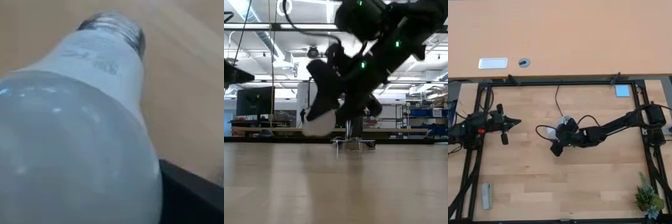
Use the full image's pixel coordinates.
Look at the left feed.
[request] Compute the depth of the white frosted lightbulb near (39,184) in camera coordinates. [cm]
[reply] Approximately 7.8 cm.
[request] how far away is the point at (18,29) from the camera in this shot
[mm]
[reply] Approximately 201 mm.
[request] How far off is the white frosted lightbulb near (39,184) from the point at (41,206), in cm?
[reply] Approximately 0.4 cm.
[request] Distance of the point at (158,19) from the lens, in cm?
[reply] Approximately 21.0 cm.
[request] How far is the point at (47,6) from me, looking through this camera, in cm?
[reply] Approximately 21.0 cm.
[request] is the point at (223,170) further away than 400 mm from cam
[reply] Nope.
